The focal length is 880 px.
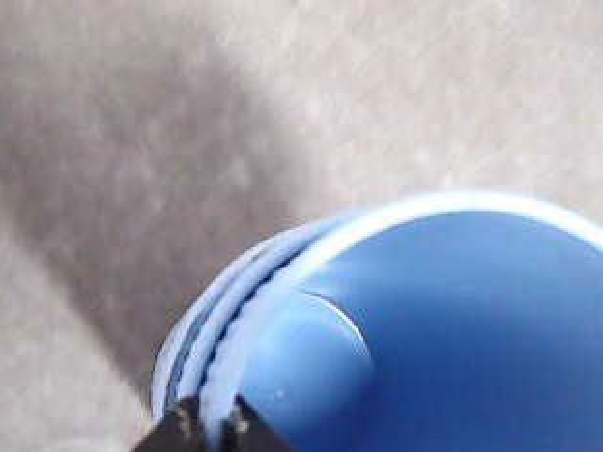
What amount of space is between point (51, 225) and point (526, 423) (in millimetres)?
155

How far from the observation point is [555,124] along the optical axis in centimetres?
32.5

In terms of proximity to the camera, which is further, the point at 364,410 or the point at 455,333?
the point at 364,410

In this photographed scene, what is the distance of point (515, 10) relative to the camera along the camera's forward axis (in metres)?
0.33

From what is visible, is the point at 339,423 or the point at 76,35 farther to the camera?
the point at 76,35

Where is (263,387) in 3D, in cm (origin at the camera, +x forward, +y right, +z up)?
(22.4, -1.0, -4.2)

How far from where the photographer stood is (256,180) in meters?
0.29

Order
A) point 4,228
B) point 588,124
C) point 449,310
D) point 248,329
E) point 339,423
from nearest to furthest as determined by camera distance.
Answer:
point 248,329 → point 449,310 → point 339,423 → point 4,228 → point 588,124

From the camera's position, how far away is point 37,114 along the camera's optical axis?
0.27 meters

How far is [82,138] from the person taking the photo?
0.888 feet

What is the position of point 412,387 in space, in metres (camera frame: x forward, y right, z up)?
(0.211, 0.026, -0.038)

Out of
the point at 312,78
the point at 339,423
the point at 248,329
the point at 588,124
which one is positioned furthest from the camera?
the point at 588,124

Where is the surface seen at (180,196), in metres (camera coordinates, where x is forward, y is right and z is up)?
(0.278, -0.039, 0.010)

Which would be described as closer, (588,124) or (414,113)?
(414,113)

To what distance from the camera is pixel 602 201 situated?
0.33 m

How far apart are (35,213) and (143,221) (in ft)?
0.11

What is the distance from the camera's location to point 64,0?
0.28m

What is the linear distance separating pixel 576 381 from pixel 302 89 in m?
0.16

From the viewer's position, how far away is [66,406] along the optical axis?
0.26 meters

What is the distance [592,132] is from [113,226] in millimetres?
176

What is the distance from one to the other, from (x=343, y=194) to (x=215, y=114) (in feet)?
0.16

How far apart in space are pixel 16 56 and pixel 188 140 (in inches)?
2.34

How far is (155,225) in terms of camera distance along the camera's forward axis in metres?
0.27
